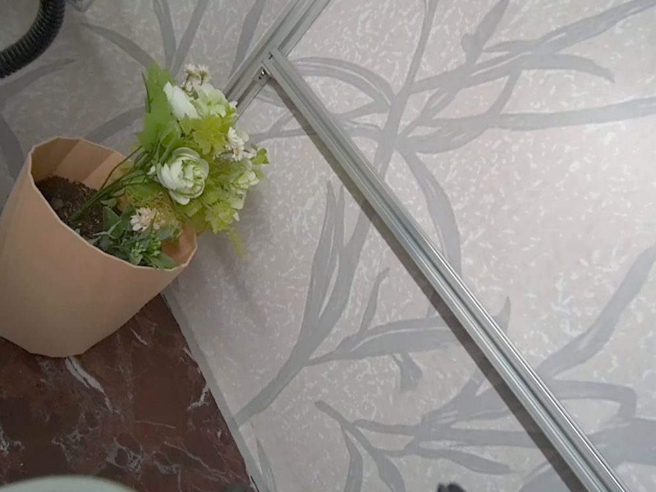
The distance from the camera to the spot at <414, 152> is sixty-one centimetres.
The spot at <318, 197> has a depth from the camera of sixty-eight centimetres.
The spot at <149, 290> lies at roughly fifty-one centimetres from the camera.
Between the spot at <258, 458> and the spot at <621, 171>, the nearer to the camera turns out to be the spot at <621, 171>.
